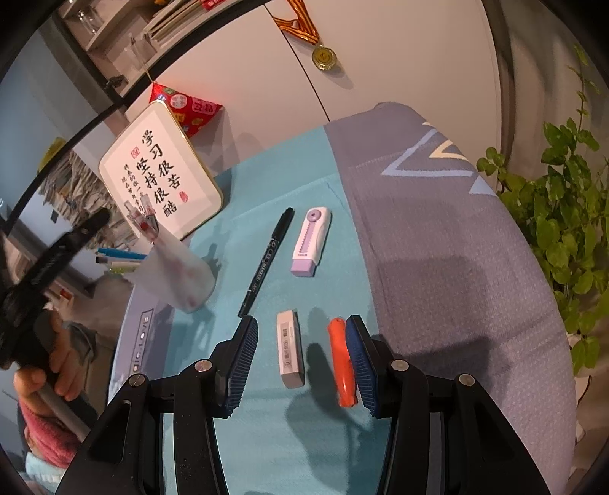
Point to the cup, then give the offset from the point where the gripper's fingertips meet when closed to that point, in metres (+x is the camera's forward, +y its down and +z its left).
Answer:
(183, 270), offset (0.104, -0.025, 0.132)

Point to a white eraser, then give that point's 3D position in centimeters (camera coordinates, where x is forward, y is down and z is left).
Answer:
[291, 348], at (17.4, 6.9, 0.9)

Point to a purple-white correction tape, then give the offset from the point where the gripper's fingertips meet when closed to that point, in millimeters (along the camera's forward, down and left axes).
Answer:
[310,242], offset (92, -53, -6)

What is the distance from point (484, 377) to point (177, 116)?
2.205 ft

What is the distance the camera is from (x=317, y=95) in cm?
48.1

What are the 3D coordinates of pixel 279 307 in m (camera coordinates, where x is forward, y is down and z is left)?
(0.213, 0.044, 0.022)

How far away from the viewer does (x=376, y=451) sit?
11.1 centimetres

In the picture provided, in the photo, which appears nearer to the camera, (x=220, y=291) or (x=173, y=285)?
(x=173, y=285)

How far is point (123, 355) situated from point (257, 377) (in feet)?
0.945

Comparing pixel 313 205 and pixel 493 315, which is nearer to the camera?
pixel 493 315

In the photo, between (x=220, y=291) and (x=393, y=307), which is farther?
(x=220, y=291)

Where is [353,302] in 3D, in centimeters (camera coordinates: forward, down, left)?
(18.5, 3.4, -4.1)

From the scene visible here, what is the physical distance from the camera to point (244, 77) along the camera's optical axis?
437mm

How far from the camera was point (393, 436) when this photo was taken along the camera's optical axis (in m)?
0.046

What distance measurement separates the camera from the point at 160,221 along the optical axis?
36.1cm

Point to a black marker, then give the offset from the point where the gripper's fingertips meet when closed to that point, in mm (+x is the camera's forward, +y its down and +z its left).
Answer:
(267,261), offset (118, -35, 39)

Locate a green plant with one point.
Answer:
[563,229]

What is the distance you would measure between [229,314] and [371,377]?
194mm

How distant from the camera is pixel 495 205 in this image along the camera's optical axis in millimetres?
163

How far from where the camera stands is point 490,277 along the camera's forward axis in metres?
0.139

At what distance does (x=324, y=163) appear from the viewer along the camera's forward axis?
0.312 metres

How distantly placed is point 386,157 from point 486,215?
147mm
